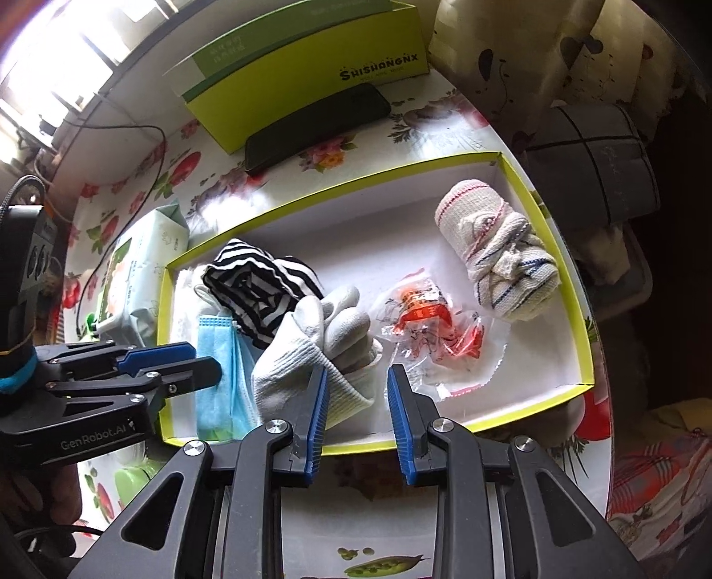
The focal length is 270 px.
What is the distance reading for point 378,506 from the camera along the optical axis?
0.445 ft

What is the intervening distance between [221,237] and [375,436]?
0.177m

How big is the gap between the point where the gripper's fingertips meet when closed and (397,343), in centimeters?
2.9

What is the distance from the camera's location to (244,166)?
26.6 cm

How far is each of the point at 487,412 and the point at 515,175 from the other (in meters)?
0.142

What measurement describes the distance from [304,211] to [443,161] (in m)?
0.101

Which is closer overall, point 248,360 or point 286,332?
point 286,332

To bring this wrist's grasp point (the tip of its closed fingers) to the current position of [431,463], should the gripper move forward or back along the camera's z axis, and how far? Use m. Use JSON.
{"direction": "back", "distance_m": 0.062}

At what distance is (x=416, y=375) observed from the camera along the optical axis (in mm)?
128

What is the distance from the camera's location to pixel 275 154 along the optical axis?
0.789 ft

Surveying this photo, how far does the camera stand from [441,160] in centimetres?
15.2

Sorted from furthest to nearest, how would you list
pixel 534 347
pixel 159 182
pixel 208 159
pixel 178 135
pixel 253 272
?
pixel 178 135 → pixel 159 182 → pixel 208 159 → pixel 253 272 → pixel 534 347

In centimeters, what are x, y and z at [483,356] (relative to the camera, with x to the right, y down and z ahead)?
(6.4, 2.7, 12.5)

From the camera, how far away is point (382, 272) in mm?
174

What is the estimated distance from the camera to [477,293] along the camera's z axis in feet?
0.443

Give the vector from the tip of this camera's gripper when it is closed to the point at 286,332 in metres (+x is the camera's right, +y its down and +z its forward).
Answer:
(-0.035, -0.022, 0.003)

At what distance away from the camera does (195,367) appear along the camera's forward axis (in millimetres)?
138

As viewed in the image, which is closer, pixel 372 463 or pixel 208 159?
pixel 372 463

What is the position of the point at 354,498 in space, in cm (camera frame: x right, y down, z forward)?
(0.0, 12.4, 14.1)

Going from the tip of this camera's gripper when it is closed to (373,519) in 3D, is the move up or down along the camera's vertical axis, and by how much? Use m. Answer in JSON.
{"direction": "down", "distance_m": 0.101}

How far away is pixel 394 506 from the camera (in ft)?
0.437

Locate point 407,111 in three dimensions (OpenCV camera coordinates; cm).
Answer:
(5.2, -19.2, 22.2)

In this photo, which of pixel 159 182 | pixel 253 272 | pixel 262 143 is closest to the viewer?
pixel 253 272

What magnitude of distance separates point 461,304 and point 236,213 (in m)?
0.218

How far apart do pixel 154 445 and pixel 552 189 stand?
593 mm

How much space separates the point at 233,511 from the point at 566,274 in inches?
6.53

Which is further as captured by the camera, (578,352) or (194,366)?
(194,366)
